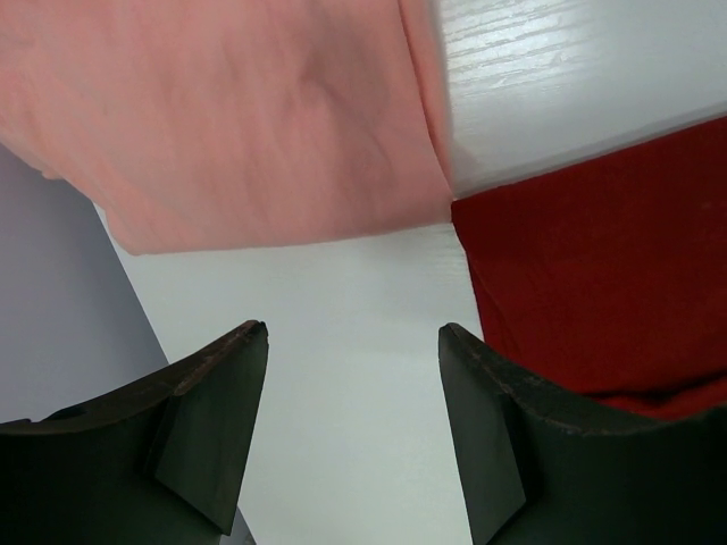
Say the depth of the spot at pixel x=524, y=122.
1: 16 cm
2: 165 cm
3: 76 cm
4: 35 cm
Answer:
1
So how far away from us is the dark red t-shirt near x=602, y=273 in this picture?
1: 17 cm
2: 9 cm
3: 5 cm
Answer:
1
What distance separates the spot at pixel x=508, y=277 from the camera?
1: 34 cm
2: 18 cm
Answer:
2
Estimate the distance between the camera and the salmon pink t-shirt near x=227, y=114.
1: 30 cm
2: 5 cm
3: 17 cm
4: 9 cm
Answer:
3
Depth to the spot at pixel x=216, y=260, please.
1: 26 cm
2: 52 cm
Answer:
1
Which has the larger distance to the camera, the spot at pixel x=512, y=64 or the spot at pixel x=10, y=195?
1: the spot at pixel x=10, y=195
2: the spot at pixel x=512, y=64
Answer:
1
